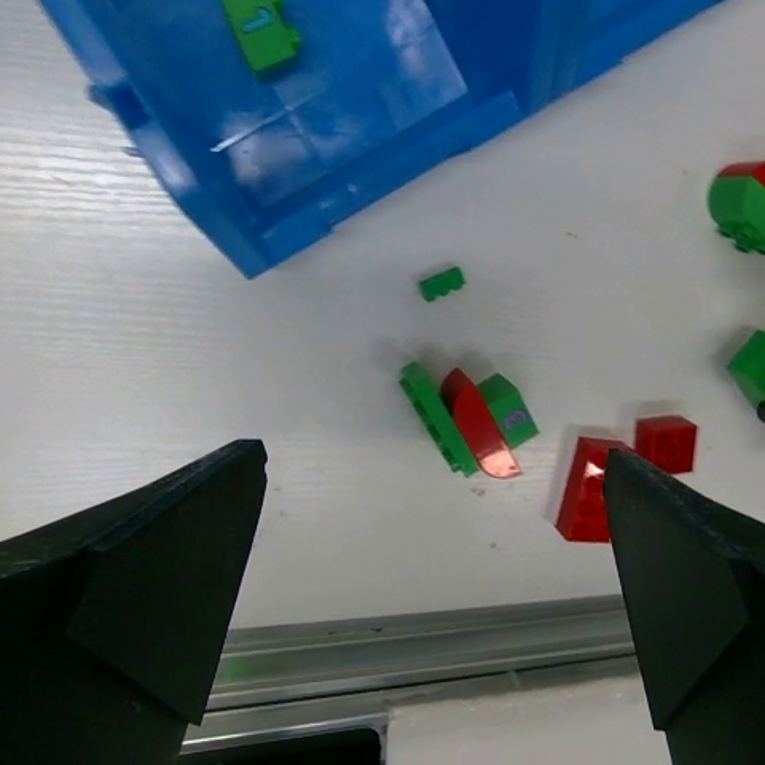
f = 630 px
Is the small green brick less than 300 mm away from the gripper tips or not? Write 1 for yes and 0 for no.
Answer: 1
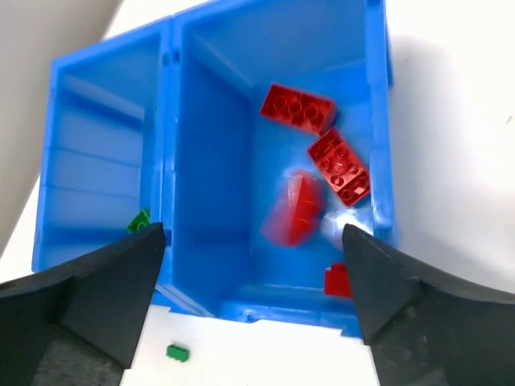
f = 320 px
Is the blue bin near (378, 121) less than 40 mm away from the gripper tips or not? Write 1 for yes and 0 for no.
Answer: 0
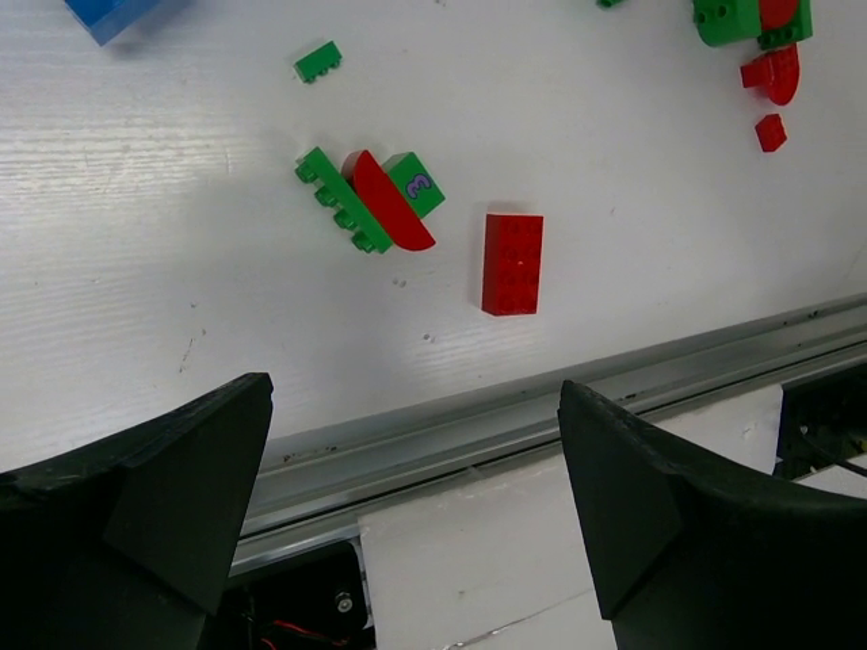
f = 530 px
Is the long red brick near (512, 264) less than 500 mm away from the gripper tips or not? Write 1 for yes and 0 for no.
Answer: 1
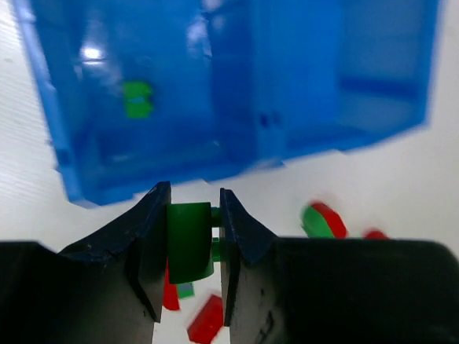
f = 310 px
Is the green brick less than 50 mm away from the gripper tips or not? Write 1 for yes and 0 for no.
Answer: 1
